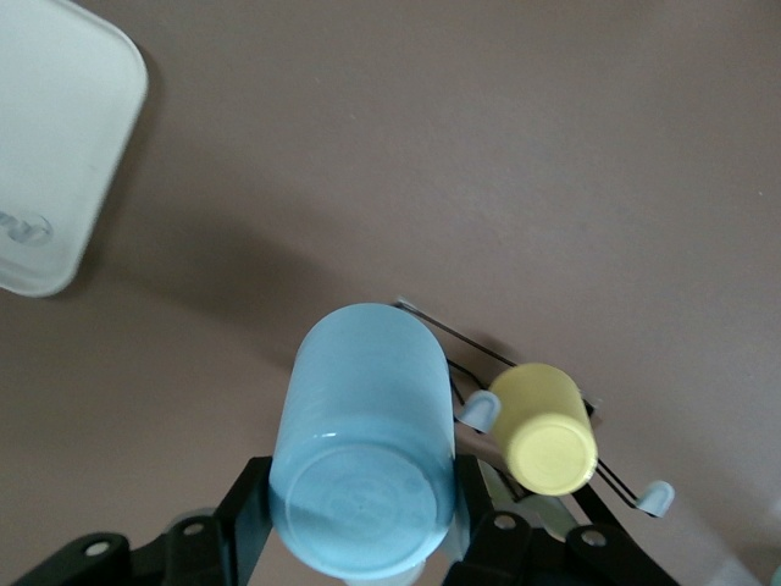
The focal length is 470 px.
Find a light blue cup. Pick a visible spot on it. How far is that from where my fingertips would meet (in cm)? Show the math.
Where the fingertips would meet: pixel (364, 477), depth ≈ 16.4 cm
Light blue cup: pixel (361, 469), depth ≈ 13.2 cm
Ahead = object depth − fingertip depth = 13.2 − 16.4 = -3.2 cm
Right of the fingertips ≈ 0.1 cm
Down from the fingertips ≈ -1.4 cm
Straight-line distance = √(ahead² + right² + down²) = √((-3.2)² + 0.1² + (-1.4)²) = 3.5 cm
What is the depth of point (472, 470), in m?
0.14
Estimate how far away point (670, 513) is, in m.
0.54
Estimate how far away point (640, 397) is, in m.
0.49
